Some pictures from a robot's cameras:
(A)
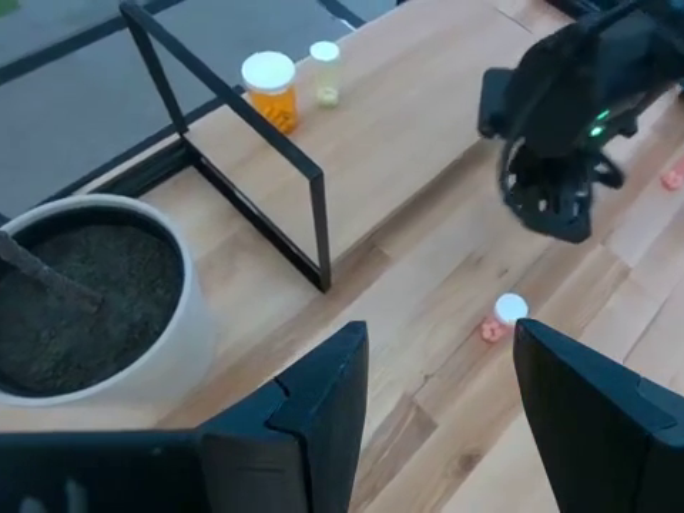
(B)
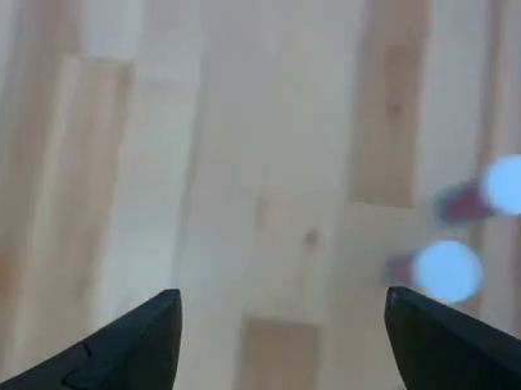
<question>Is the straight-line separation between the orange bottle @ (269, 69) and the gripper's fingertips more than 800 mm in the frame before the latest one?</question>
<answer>No</answer>
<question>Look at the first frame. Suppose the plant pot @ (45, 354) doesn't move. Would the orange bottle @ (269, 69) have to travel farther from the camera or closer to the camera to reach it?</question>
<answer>Closer</answer>
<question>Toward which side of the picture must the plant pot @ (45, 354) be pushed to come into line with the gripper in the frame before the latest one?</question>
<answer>Right</answer>
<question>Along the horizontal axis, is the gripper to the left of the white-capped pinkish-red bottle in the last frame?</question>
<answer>Yes</answer>
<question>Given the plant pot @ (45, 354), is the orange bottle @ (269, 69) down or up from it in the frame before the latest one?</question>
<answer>Up</answer>
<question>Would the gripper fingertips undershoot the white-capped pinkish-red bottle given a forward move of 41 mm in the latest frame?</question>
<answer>Yes</answer>
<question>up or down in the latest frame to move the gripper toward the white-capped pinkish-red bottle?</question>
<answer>Up</answer>
